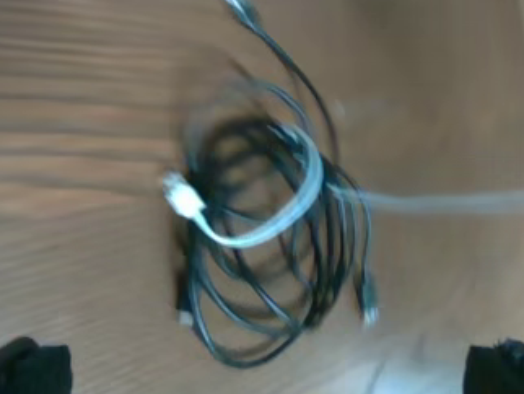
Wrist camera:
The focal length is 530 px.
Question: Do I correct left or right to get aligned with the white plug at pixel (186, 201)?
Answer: left

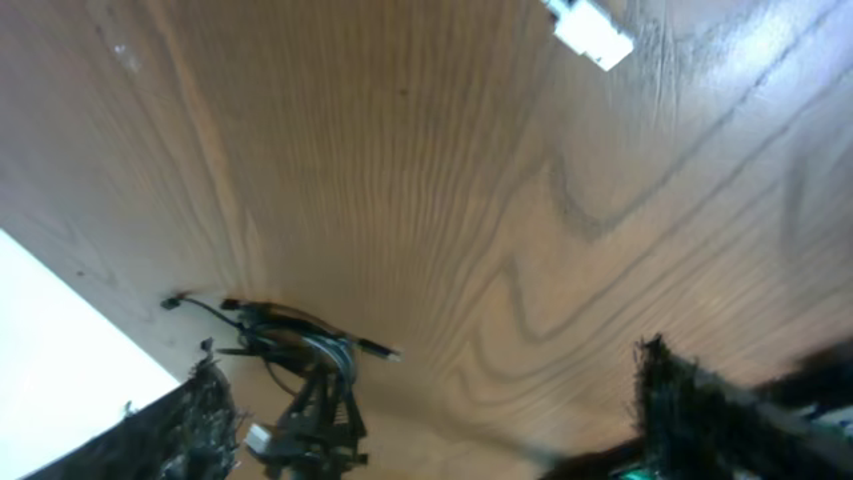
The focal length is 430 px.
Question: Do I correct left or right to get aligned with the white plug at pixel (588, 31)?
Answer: right

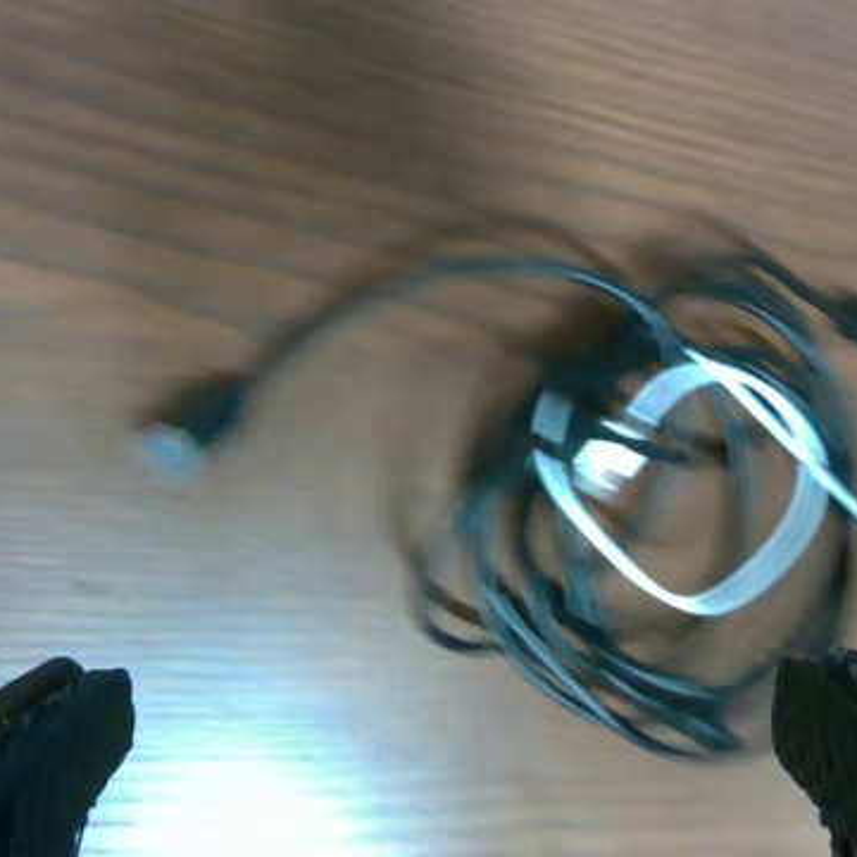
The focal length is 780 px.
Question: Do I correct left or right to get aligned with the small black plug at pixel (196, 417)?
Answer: left

